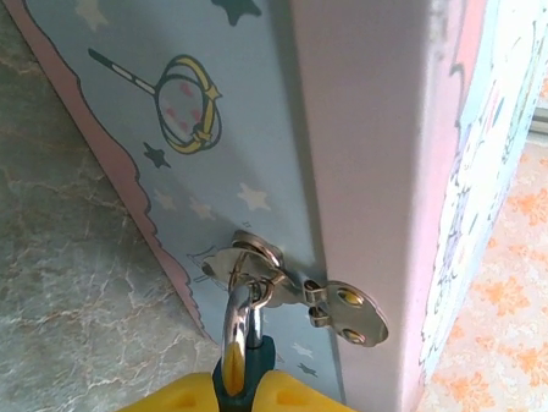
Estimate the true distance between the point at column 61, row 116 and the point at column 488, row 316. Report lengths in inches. 27.8 in
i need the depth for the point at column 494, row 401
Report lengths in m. 0.647 m
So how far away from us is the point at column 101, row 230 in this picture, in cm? 11.6 cm
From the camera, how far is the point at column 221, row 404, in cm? 8.2 cm
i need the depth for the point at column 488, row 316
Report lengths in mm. 691 mm
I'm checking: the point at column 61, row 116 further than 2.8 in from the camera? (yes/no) yes
